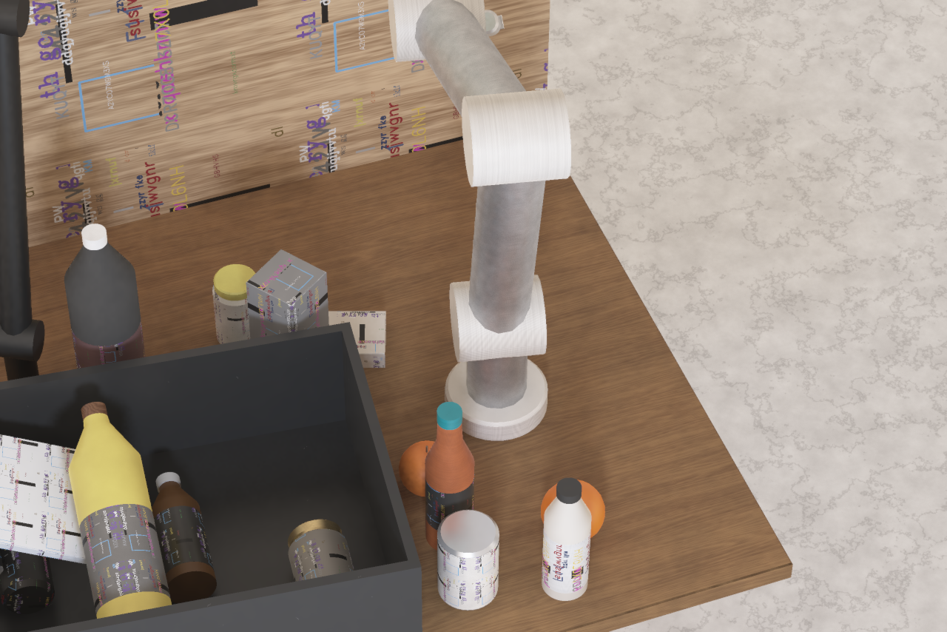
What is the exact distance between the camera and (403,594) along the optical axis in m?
3.185

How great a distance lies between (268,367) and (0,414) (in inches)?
13.19

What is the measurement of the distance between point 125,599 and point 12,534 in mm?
180

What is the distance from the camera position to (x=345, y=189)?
383.4 centimetres

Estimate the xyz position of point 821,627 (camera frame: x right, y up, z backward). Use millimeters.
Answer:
(568, -509, -4470)

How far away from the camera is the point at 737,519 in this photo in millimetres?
3426

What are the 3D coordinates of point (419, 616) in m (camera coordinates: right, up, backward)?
(-0.063, -0.353, -3.222)

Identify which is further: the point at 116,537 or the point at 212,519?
the point at 212,519

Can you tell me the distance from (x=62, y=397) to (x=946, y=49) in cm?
261.7

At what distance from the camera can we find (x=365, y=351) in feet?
11.755

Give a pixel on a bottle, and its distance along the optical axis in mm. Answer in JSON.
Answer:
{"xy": [182, 542], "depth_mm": 3313}

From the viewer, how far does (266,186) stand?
3.831 metres

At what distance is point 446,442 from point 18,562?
535mm

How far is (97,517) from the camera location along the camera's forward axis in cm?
321.5

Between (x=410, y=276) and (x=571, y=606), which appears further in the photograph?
(x=410, y=276)

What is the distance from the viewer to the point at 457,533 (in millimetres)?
3268

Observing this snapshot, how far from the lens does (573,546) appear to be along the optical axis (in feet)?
10.700

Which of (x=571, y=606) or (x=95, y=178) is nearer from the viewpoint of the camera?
(x=571, y=606)
